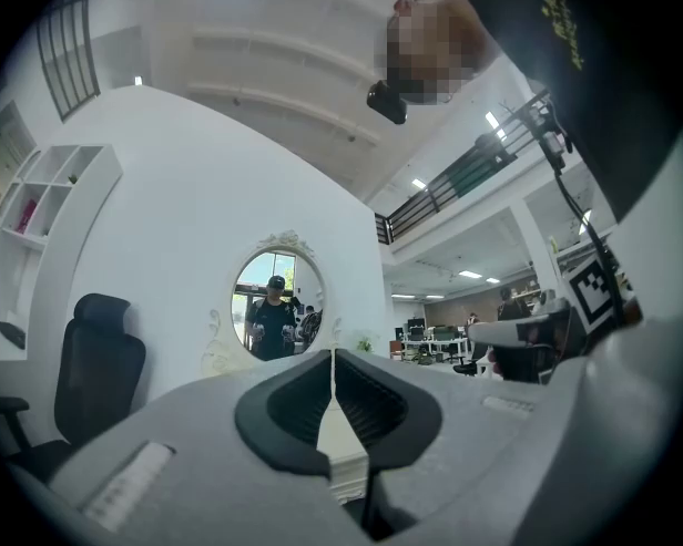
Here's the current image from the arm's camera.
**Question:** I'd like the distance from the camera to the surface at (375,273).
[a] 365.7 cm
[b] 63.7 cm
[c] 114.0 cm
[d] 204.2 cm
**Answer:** c

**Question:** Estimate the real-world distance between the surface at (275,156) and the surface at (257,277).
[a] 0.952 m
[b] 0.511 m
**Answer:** a

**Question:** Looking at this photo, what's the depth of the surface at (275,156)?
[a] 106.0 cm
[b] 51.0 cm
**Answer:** a

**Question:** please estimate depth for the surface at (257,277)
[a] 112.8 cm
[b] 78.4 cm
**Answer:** b

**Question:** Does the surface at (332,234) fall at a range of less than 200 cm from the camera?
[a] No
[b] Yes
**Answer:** b

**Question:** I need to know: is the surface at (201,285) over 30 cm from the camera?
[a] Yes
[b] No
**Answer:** a

